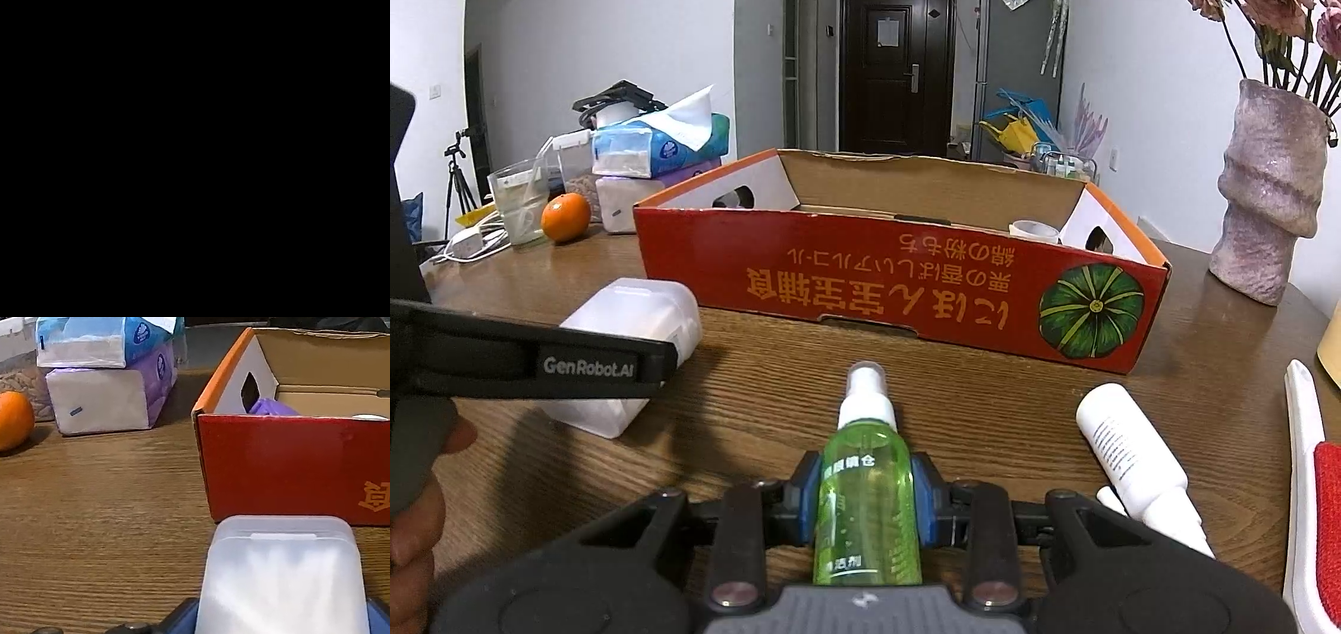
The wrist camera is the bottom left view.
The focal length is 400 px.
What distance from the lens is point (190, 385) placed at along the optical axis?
46.7 centimetres

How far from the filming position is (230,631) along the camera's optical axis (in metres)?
0.120

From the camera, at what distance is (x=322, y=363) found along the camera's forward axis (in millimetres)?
386

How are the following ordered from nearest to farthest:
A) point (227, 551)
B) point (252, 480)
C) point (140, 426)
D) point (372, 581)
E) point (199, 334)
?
point (227, 551), point (372, 581), point (252, 480), point (140, 426), point (199, 334)

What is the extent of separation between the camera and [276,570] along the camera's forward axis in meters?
0.139

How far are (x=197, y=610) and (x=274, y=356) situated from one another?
12.58 inches

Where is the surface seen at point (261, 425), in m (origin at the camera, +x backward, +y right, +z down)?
(-0.195, 0.032, -0.025)

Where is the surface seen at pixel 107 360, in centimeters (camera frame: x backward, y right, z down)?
(-33.8, -7.9, -9.8)

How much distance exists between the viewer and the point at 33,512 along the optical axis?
0.925 feet

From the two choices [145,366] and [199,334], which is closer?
[145,366]

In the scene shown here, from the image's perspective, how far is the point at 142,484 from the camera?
11.50 inches

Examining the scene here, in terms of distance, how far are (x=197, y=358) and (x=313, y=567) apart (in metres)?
3.284

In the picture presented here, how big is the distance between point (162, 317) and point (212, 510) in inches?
8.51

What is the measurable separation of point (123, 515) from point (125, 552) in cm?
3.7

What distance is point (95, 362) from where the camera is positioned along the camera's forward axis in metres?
0.341

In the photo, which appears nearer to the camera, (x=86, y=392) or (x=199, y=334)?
(x=86, y=392)

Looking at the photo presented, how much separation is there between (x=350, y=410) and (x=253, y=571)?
0.269m

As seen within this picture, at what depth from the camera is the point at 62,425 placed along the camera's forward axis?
1.247 ft

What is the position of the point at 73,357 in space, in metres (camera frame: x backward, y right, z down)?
(-0.347, -0.114, -0.106)

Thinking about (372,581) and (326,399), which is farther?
(326,399)

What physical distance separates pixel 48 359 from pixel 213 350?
324.6 centimetres

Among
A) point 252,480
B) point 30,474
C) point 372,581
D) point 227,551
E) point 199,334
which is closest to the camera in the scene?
point 227,551

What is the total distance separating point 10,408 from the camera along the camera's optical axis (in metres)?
0.370
